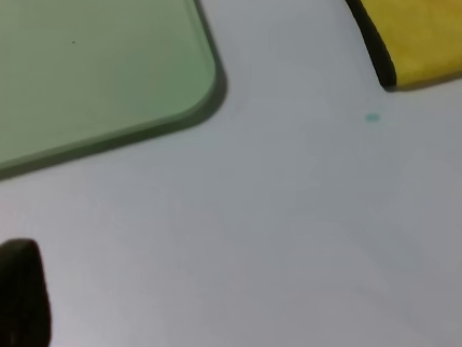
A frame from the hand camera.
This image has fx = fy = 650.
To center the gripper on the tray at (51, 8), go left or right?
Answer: Should be left.
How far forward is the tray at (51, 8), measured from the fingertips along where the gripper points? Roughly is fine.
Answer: 31 cm or so.
